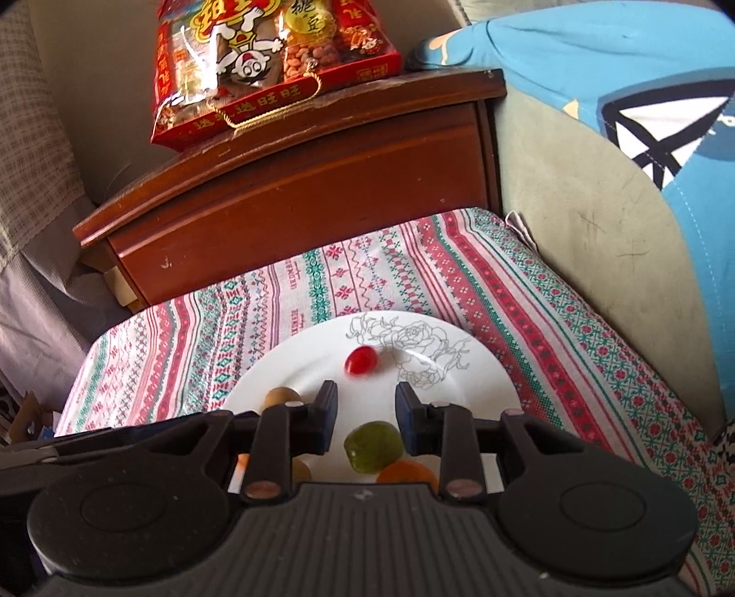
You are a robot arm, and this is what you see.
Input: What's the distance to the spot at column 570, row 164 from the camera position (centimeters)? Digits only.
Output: 21.4
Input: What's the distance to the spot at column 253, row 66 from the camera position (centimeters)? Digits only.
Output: 38.0
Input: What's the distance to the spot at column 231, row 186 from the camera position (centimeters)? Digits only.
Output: 30.6
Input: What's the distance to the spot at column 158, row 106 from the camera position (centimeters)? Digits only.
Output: 40.7
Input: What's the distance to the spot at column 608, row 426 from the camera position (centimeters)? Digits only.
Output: 15.6
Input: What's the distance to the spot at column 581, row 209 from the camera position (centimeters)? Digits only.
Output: 22.1
